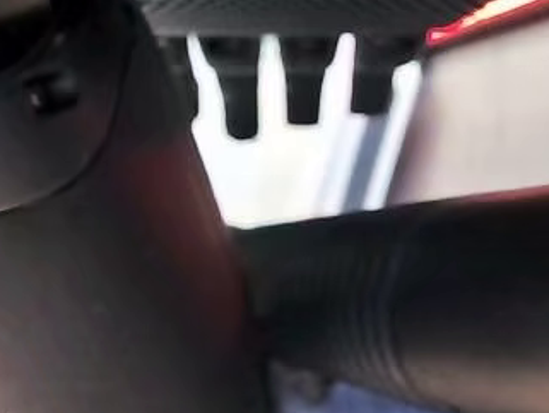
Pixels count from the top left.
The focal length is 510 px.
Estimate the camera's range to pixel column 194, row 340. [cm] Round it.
Around 8 cm.
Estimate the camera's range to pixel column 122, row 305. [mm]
69 mm or so.
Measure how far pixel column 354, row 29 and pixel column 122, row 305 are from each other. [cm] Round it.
6 cm
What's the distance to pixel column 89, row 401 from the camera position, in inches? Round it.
Looks like 3 in.
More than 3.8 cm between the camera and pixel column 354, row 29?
Yep
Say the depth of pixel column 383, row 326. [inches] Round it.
I'd estimate 4 in.
